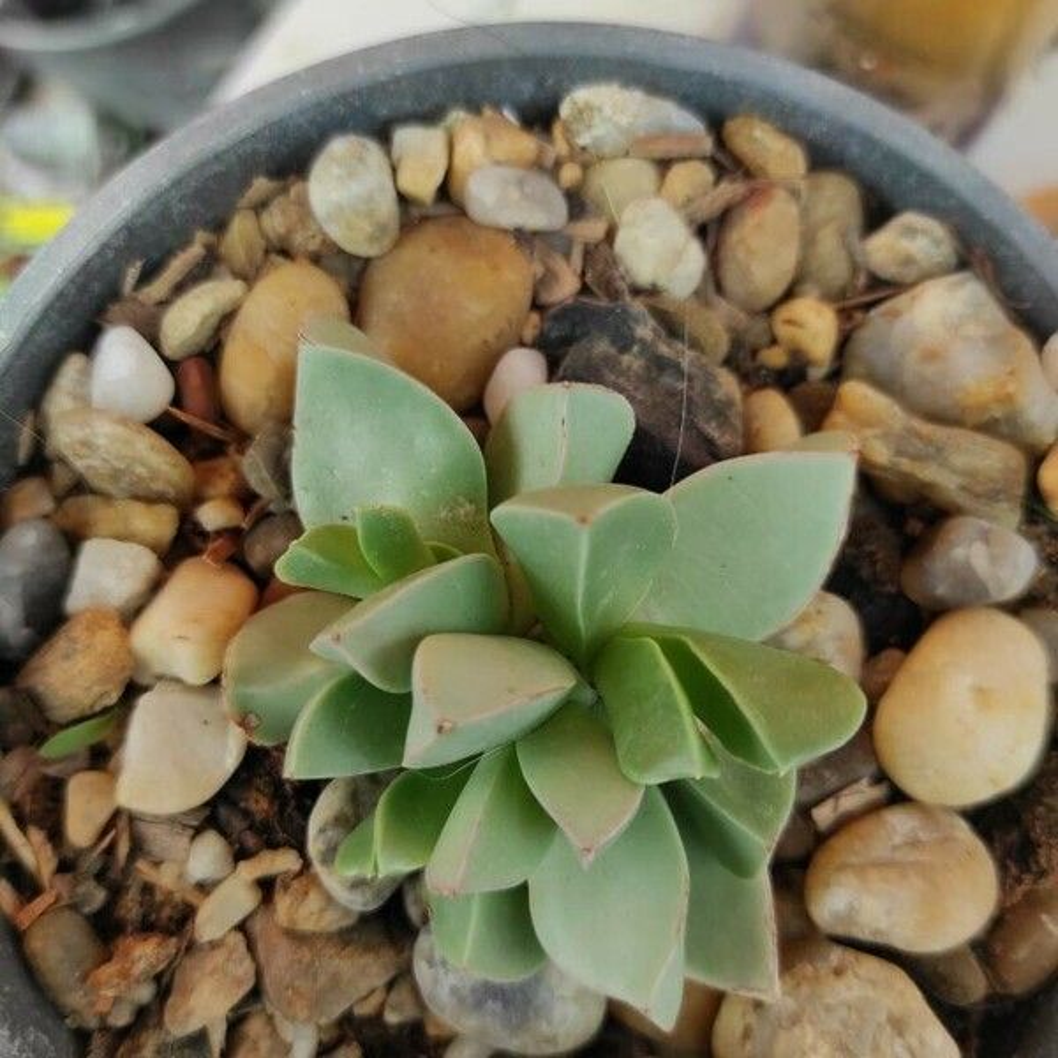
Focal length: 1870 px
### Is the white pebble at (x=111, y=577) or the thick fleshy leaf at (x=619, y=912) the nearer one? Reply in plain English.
Between the white pebble at (x=111, y=577) and the thick fleshy leaf at (x=619, y=912), the lens is nearest to the thick fleshy leaf.

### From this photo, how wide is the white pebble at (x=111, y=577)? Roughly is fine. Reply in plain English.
In reality, the white pebble at (x=111, y=577) is 0.01 m wide.

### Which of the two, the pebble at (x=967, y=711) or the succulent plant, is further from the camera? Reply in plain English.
Of the pebble at (x=967, y=711) and the succulent plant, the more distant from the viewpoint is the pebble.

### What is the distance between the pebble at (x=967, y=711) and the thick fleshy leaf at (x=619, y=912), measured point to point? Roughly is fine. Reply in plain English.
A string stretched from the pebble at (x=967, y=711) to the thick fleshy leaf at (x=619, y=912) would measure 0.05 m.

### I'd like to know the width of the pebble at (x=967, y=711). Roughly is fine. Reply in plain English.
The breadth of the pebble at (x=967, y=711) is about 0.02 m.

